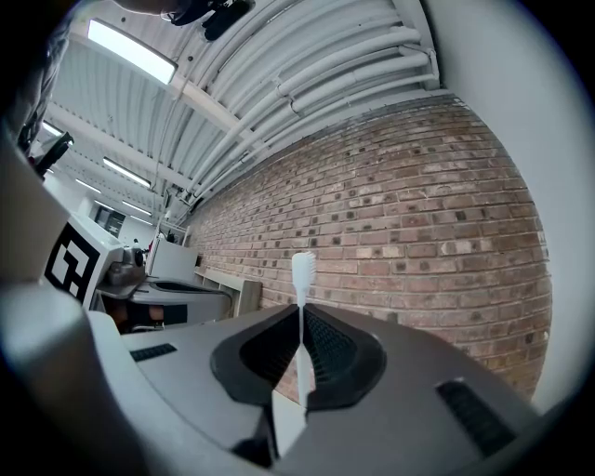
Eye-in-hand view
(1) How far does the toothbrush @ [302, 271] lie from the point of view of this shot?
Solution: Estimated at 11.1 centimeters.
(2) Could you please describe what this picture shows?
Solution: The picture is a wide-angle view from a gripper holding a white toothbrush in a room with a brick wall, white ceiling pipes and fluorescent lights.
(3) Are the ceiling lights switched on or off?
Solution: The ceiling lights are switched on.
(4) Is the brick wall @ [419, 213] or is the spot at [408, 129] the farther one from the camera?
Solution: The spot at [408, 129] is farther.
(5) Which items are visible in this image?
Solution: A toothbrush, a gripper, a brick wall, ceiling pipes, light fixtures and a black-and-white square marker are visible.
